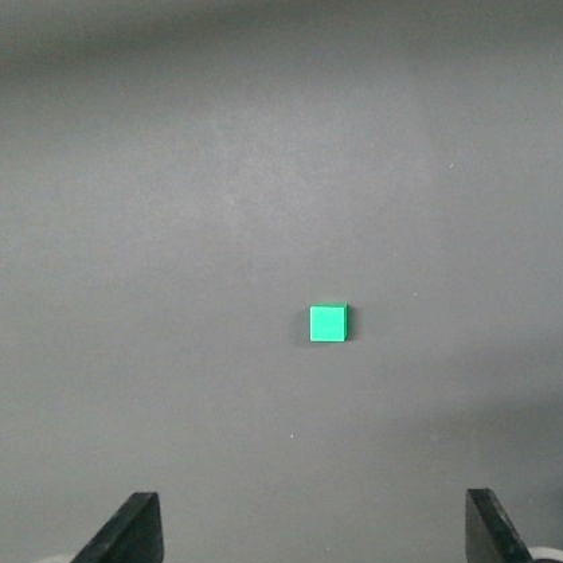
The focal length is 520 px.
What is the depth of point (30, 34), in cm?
54.6
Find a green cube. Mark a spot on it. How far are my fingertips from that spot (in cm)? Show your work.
Where the fingertips would meet: pixel (315, 525), depth ~ 16.4 cm
Green cube: pixel (327, 316), depth ~ 54.8 cm
Ahead = object depth - fingertip depth = 54.8 - 16.4 = 38.4 cm
Right of the fingertips ~ -1.2 cm
Down from the fingertips ~ -7.5 cm
Total distance = sqrt(ahead**2 + right**2 + down**2) = sqrt(38.4**2 + (-1.2)**2 + (-7.5)**2) = 39.1 cm
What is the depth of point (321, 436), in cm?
58.7
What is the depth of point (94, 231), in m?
0.57
